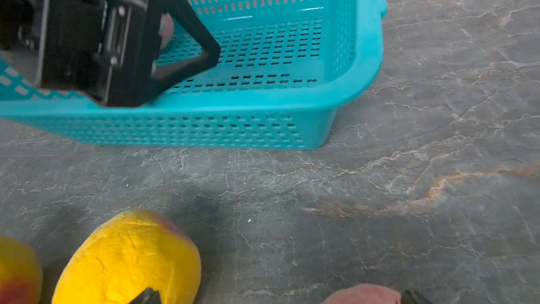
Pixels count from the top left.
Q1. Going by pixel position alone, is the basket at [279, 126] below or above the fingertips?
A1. above

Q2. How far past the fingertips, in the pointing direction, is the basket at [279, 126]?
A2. 10.4 centimeters

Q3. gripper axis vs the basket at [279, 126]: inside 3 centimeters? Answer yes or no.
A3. yes

